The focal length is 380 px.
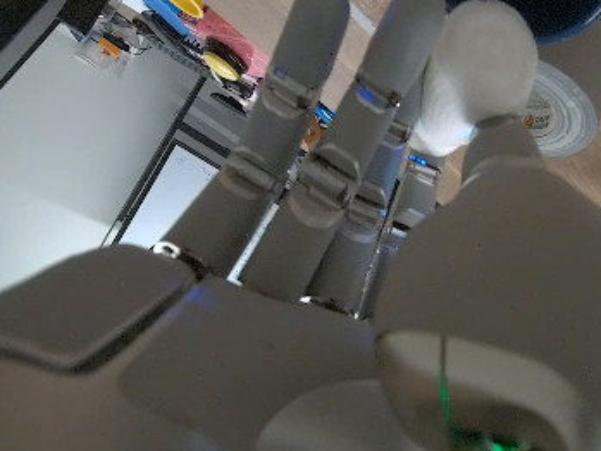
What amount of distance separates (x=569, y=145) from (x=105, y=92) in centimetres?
220.8

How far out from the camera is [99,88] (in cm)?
209.5

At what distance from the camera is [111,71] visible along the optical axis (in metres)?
2.077

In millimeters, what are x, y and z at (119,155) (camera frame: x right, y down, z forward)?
(-852, -322, 2152)

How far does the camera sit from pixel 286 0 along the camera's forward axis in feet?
1.429

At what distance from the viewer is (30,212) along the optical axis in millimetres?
2096

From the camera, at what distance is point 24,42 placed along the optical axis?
2.194ft

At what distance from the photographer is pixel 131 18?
113.0cm

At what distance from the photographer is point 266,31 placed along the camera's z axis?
53.9cm

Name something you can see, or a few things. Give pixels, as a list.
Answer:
- white bandage [481, 57]

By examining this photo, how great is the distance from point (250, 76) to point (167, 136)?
126.1 cm

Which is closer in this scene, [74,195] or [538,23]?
[538,23]

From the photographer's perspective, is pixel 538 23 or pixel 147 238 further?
pixel 147 238

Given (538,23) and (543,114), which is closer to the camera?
(538,23)

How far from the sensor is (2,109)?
2.017 meters

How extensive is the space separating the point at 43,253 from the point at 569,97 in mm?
2337

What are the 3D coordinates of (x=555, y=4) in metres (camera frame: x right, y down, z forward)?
(0.104, -0.085, 0.136)

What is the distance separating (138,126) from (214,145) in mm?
396
